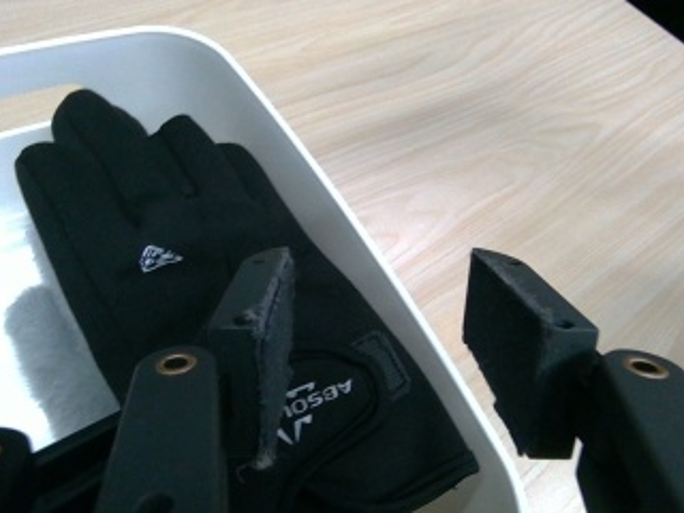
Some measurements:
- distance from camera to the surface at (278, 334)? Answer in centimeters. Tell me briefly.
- From where the picture was taken, the surface at (278, 334) is about 8.8 cm away.
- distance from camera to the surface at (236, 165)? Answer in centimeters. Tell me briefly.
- From where the picture was taken, the surface at (236, 165) is about 21.4 cm away.
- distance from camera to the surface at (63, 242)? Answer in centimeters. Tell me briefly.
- From where the picture was taken, the surface at (63, 242) is about 16.7 cm away.
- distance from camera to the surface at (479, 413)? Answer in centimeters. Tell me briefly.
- From where the picture was taken, the surface at (479, 413) is about 15.7 cm away.
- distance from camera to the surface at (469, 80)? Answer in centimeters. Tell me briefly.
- From where the picture was taken, the surface at (469, 80) is about 40.4 cm away.
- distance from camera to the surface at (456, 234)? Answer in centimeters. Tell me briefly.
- From where the picture was taken, the surface at (456, 234) is about 31.6 cm away.
